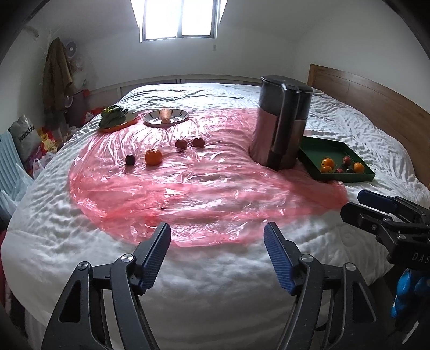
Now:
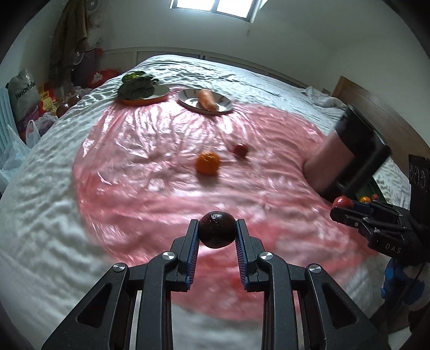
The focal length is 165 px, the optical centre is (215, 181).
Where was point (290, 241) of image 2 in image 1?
[204, 194]
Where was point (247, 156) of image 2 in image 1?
[188, 147]
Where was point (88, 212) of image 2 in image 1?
[75, 194]
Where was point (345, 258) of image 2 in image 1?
[281, 209]
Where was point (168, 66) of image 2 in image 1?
[143, 96]
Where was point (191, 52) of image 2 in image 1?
[167, 79]
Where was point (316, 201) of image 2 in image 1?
[250, 168]
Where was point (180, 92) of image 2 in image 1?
[146, 115]
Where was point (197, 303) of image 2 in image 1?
[121, 232]
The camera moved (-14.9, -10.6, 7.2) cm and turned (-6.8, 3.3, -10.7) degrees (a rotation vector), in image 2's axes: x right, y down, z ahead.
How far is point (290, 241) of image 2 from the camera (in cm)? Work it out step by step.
In image 1: (204, 194)
Lens distortion: too large to triangulate
Depth: about 21.7 cm
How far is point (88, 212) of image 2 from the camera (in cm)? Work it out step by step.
In image 1: (75, 194)
Lens distortion: too large to triangulate
Depth: about 17.7 cm
